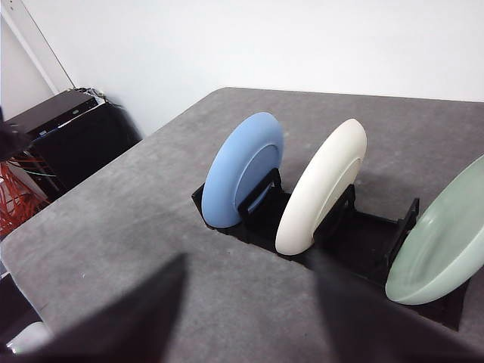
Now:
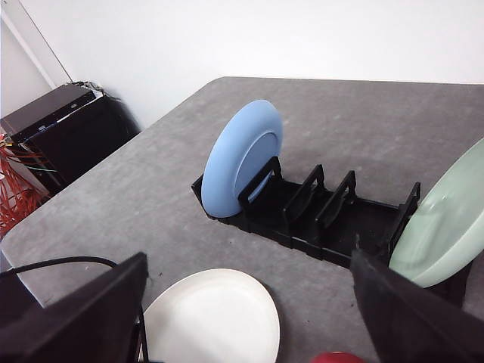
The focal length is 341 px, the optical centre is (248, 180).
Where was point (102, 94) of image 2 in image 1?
[104, 101]
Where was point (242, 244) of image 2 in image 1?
[240, 255]
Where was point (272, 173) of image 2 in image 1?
[272, 185]
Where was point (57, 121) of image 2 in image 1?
[58, 126]
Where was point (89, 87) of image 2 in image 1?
[91, 93]
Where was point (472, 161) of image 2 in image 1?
[470, 178]
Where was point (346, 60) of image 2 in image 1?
[347, 74]
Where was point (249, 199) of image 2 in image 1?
[249, 210]
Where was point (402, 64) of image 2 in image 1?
[402, 80]
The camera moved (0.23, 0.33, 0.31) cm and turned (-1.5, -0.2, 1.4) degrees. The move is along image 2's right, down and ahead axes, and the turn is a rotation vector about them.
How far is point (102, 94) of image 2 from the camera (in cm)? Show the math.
Match in image 1: (104, 101)
Lens distortion: small
Without the rotation = (104, 101) rotated by (1.5, 0.2, -1.4) degrees = (102, 95)
Shift in y = 95 - 94 = 1 px, too small to triangulate
Estimated depth ≈ 172.6 cm
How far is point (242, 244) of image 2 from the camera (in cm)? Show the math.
Match in image 1: (240, 255)
Lens distortion: small
Without the rotation = (240, 255) rotated by (1.5, 0.2, -1.4) degrees = (243, 246)
Shift in y = 246 - 244 = 2 px, too small to triangulate
Estimated depth ≈ 54.7 cm
